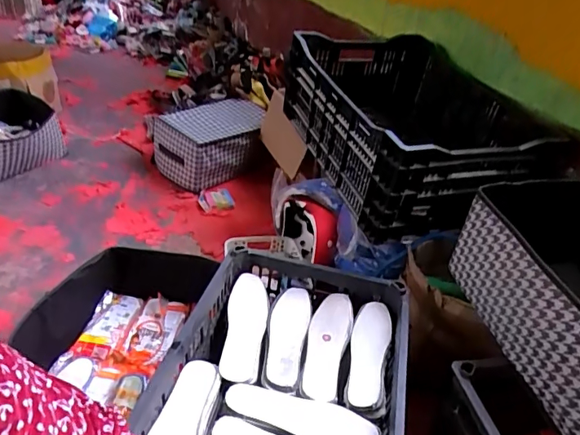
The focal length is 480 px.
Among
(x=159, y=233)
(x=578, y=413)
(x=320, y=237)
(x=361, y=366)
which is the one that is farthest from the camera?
(x=159, y=233)

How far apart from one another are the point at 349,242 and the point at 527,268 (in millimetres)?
462

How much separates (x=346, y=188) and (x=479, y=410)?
56.2cm

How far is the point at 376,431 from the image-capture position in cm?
68.6

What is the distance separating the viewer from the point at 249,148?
5.729ft

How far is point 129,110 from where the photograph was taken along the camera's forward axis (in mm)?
2452

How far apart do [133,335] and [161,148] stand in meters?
0.923

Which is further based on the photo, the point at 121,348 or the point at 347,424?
the point at 121,348

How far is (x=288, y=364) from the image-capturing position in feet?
2.599

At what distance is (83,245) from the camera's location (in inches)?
55.75

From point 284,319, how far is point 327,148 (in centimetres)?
45.0

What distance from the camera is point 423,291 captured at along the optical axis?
87.8 cm

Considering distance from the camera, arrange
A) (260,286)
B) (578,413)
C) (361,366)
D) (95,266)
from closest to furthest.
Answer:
(578,413)
(361,366)
(260,286)
(95,266)

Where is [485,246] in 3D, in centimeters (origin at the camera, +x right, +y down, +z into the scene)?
(31.7, 4.6, 77.6)

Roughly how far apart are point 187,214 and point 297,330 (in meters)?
0.880

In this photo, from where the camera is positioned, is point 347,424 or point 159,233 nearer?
point 347,424

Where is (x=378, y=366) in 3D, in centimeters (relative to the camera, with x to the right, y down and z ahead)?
(14.2, 23.9, 76.8)

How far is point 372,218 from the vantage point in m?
0.955

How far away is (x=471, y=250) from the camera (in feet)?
2.668

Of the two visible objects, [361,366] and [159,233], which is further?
[159,233]

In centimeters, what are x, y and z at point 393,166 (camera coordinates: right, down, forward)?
(18.9, -9.4, 87.4)

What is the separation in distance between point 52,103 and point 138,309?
1.725 metres

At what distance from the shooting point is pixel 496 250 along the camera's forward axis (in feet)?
2.473
